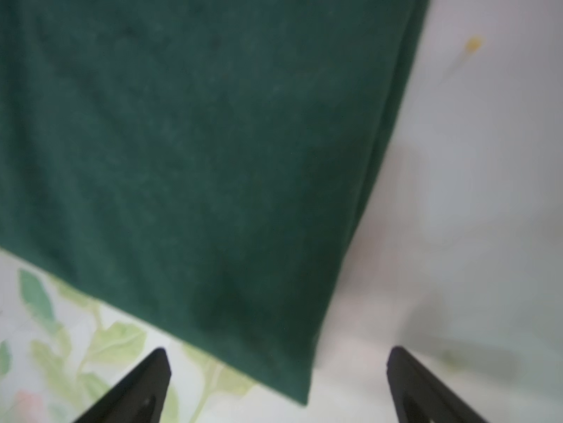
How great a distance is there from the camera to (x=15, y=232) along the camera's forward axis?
0.480 feet

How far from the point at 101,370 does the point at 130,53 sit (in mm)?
188

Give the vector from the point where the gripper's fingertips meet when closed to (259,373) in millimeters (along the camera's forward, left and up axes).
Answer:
(27, 11, -24)

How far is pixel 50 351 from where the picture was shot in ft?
0.573

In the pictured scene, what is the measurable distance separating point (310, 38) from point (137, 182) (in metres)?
0.096

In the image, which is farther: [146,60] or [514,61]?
[146,60]

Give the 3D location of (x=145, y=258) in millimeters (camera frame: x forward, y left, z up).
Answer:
(123, 72, -23)

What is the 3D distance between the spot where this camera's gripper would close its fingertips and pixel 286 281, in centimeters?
2.9

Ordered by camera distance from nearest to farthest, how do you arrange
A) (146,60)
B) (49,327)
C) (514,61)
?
(514,61) → (146,60) → (49,327)

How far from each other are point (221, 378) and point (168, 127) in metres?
0.128

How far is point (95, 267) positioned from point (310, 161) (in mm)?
135

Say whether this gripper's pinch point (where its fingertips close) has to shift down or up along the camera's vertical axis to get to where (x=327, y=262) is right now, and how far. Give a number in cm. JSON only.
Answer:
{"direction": "up", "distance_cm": 3.3}

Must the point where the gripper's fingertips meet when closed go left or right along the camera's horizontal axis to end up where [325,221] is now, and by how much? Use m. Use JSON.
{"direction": "right", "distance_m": 0.019}

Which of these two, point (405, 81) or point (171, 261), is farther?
point (171, 261)

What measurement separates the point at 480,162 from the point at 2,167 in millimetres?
235

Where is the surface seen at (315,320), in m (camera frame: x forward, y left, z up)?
(0.109, -0.016, -0.048)

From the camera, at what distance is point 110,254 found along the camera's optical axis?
5.06 inches

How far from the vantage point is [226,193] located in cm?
10.6

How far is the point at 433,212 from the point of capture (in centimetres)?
9.4

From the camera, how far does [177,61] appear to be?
0.336 feet

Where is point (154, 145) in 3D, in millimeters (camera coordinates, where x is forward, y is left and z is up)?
(110, 59, 28)

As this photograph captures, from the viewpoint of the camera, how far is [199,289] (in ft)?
0.395

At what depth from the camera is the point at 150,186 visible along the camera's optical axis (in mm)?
113

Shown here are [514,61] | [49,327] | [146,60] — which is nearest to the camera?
[514,61]

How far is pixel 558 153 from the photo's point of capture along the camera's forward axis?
82 millimetres

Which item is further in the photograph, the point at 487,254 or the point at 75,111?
the point at 75,111

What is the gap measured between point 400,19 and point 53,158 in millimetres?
173
